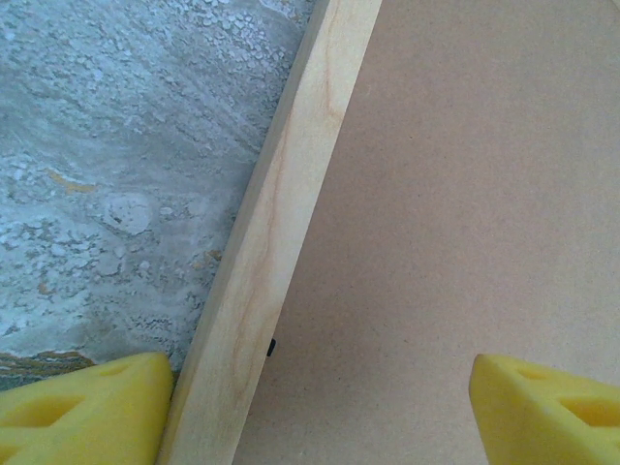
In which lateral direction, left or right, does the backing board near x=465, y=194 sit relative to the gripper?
Right, judging by the image.

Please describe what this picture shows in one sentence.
A pale wooden strip runs diagonally between a mottled grey-blue surface and a flat brown board, with two yellow gripper fingers visible at the bottom edge.

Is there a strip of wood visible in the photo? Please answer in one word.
Yes

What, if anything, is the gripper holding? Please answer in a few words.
Nothing; the gripper is open.

